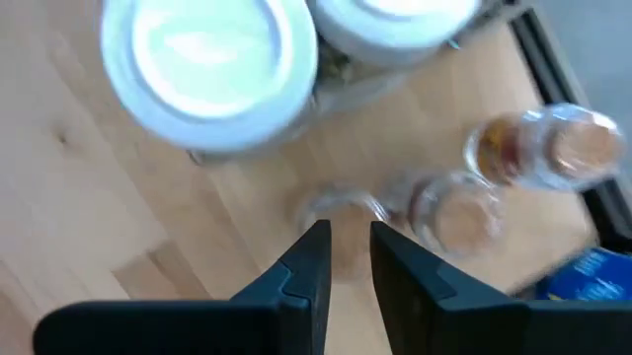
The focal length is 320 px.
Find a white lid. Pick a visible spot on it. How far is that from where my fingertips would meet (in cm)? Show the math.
Where the fingertips would meet: pixel (353, 234), depth: about 10.9 cm
White lid: pixel (209, 59), depth: about 6.5 cm
Forward = object depth - fingertip depth = 6.5 - 10.9 = -4.4 cm
Right of the fingertips: about -3.3 cm
Down from the fingertips: about -4.3 cm
Straight-line distance = sqrt(forward^2 + right^2 + down^2) = sqrt((-4.4)^2 + (-3.3)^2 + (-4.3)^2) = 7.0 cm
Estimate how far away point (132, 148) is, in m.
0.21
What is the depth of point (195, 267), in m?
0.22
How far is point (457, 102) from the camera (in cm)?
19.0
